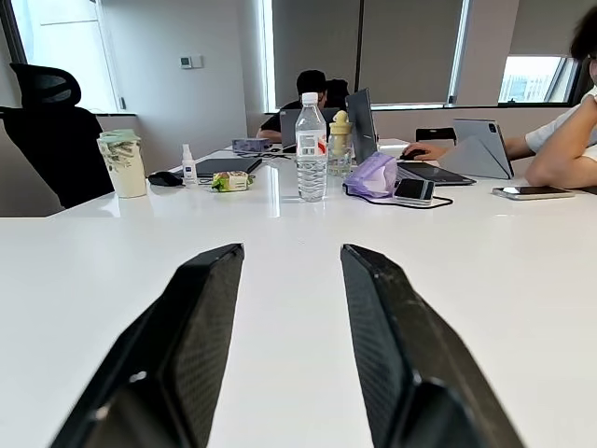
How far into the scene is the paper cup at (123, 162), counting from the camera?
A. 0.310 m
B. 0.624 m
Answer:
B
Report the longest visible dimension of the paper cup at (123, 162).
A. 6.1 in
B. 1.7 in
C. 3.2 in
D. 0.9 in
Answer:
A
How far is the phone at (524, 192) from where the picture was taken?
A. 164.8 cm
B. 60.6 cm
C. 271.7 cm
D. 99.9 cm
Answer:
B
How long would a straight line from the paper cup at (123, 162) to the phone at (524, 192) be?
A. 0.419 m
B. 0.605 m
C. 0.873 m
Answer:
C
